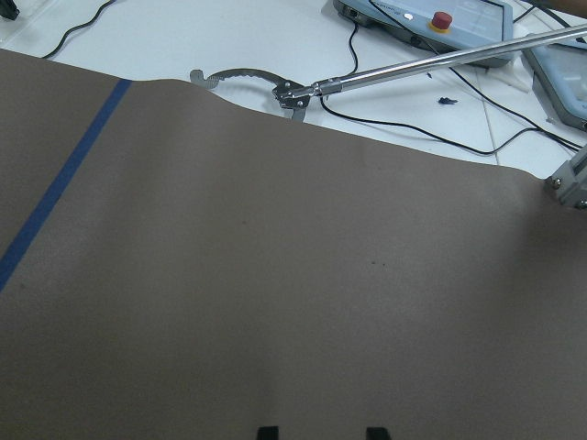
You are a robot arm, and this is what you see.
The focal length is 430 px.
Tell me the distance from the camera to the spot at (517, 317).
[a] 19.1 centimeters [b] 28.2 centimeters [c] 12.9 centimeters [d] 41.7 centimeters
b
Please tell me whether the spot at (85, 407) or the spot at (389, 178) is farther from the camera.
[a] the spot at (389, 178) [b] the spot at (85, 407)
a
What's the depth to the spot at (417, 222)?
[a] 79.9 centimeters [b] 31.6 centimeters [c] 50.3 centimeters [d] 127.0 centimeters
b
depth from camera for the spot at (198, 326)
[a] 6.3 centimeters [b] 45.9 centimeters [c] 12.2 centimeters [d] 23.7 centimeters
d
Of the spot at (122, 317) and the spot at (49, 198), which is a longer way from the camera?
[a] the spot at (122, 317) [b] the spot at (49, 198)
b
Compute the norm of the vector from the spot at (198, 326) to the spot at (517, 317).
[a] 12.4 centimeters [b] 20.6 centimeters [c] 7.5 centimeters
b
